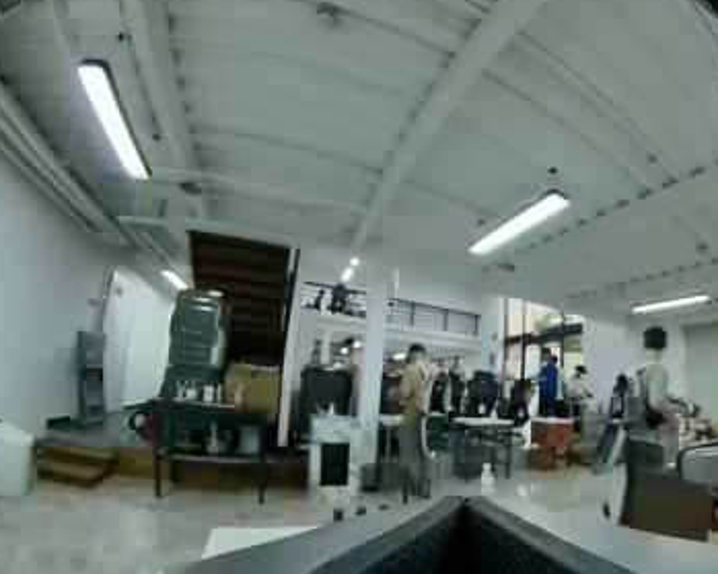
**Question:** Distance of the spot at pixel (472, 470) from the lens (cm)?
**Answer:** 346.7

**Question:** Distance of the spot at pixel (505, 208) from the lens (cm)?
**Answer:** 278.6

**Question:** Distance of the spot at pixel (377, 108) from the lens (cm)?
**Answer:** 205.9

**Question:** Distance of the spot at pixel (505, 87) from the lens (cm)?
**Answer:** 164.2

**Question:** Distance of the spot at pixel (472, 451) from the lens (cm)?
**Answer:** 359.1

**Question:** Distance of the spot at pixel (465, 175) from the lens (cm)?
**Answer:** 250.7

